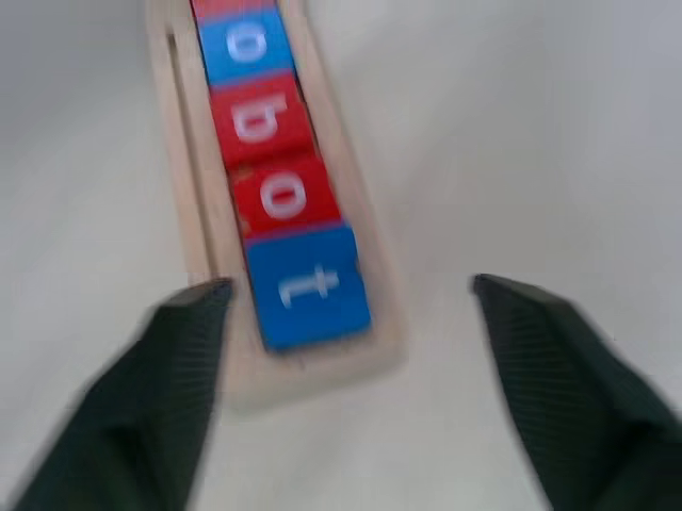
- What's the range from the camera to the point at (328, 227) (centimetres)? Digits only.
= 13.6
- Measure the point at (305, 184) to the point at (178, 329), straight line. I need it in centimetres. Digits only.
= 8.3
- Need depth of the point at (190, 210) from the camera. I need it in centimetres. Digits only.
= 15.1
- is the point at (249, 195) nearer to camera compared to the point at (178, 329)
= No
- What's the distance from my viewpoint to the point at (389, 309) (centimetres)? Digits only.
= 13.4
- What distance is the point at (305, 184) from the camera at (centimetres)? Digits only.
= 14.3
- please estimate depth for the point at (187, 85)
I need it in centimetres. Digits only.
= 16.7
